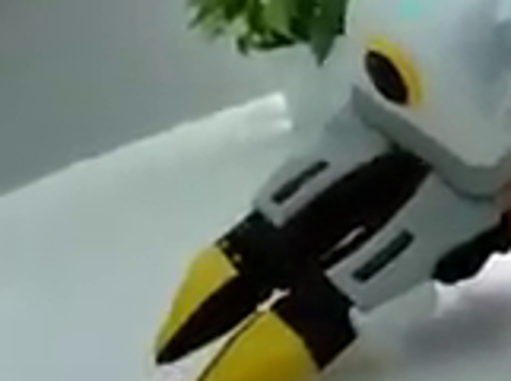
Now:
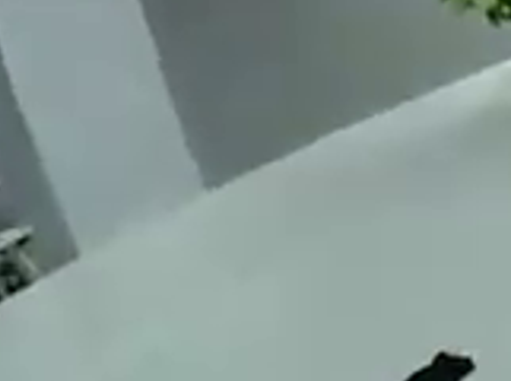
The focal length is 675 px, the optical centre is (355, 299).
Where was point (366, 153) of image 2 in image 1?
[101, 184]
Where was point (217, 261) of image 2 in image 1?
out of view
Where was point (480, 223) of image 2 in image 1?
hidden
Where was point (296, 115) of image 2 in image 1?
[39, 153]
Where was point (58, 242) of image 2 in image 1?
out of view
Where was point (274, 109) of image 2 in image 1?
[17, 146]
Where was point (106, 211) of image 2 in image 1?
out of view
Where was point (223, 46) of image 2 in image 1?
out of view
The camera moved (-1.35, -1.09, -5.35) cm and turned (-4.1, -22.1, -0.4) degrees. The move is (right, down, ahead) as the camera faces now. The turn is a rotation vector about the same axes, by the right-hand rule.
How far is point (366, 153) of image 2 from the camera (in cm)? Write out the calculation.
Match in image 1: (101, 184)
Lens distortion: too large to triangulate
Estimated depth ≈ 98.2 cm
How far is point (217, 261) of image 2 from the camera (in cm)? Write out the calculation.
Match in image 1: out of view, so can't triangulate
Estimated depth ≈ 67.5 cm
